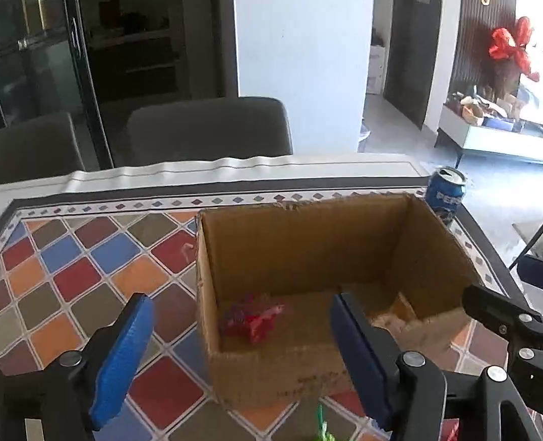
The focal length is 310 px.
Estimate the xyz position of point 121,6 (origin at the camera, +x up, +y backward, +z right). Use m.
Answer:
(2.273, -2.413, -1.517)

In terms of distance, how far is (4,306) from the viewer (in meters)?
0.330

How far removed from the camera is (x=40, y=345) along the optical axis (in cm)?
29.7

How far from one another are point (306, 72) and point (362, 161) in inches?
30.82

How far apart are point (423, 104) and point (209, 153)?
271.8 cm

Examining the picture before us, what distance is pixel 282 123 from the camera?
663 mm

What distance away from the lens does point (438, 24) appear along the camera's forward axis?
1.935m

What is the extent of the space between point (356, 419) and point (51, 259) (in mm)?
491

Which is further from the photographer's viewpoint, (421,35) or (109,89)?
(109,89)

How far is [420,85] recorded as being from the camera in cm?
263.9

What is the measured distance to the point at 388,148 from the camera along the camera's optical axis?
2.274 meters

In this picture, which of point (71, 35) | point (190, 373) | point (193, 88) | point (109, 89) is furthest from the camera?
point (109, 89)

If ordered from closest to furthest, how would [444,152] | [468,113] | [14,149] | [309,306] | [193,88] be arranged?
[309,306], [14,149], [193,88], [468,113], [444,152]

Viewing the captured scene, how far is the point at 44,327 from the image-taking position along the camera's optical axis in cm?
31.8

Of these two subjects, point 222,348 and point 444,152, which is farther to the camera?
point 444,152

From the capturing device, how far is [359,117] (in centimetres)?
142.0

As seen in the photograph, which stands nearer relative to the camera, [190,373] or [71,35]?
[190,373]

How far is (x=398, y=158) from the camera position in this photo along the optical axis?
2.229 ft

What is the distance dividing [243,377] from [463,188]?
41.0cm

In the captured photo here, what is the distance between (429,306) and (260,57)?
119.2 cm

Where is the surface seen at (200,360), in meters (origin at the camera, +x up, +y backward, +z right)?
(-0.157, -0.316, -0.077)

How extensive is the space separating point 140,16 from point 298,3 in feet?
7.963

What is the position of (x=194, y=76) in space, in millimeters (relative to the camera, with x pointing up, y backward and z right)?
(723, -1399, -373)
